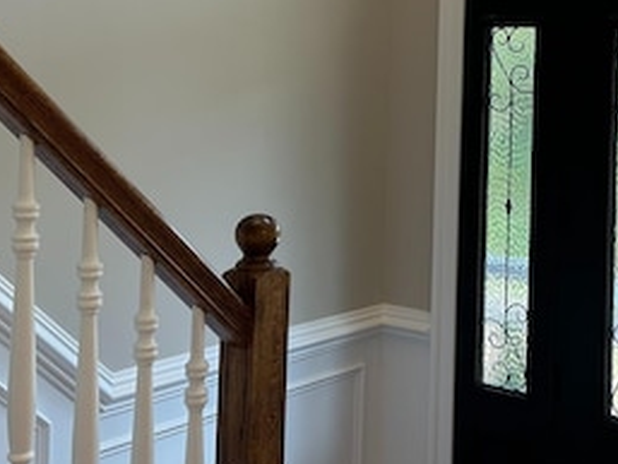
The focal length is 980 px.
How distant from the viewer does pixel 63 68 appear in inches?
96.2

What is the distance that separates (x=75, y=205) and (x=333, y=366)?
1.10 metres

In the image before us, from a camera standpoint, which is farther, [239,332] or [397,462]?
[397,462]

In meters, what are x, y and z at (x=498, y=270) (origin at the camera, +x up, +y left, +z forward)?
(-0.12, -0.61, 3.14)

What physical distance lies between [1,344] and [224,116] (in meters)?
0.85

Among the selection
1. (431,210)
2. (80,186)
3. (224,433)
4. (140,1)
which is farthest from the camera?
(431,210)

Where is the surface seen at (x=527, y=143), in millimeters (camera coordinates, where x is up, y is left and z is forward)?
(275, -686, 3008)

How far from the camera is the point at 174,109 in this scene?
2.69 metres

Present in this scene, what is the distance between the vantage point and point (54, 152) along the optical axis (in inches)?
57.4

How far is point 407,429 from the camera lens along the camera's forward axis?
3385 mm

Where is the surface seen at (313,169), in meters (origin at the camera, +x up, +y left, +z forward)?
(0.20, -0.02, 3.09)

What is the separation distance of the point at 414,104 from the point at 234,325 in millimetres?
1656

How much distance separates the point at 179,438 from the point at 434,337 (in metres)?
0.89

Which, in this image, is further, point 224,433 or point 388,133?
point 388,133

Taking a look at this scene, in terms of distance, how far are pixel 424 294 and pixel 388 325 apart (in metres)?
0.17

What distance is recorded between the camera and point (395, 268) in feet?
11.0

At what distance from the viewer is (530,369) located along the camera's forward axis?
3.08m

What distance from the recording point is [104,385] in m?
2.58

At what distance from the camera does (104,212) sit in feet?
5.11

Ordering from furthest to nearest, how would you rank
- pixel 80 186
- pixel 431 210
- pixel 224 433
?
1. pixel 431 210
2. pixel 224 433
3. pixel 80 186

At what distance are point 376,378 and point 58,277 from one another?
130cm

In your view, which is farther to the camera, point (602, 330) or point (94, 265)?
point (602, 330)

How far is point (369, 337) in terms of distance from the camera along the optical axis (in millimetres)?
3364
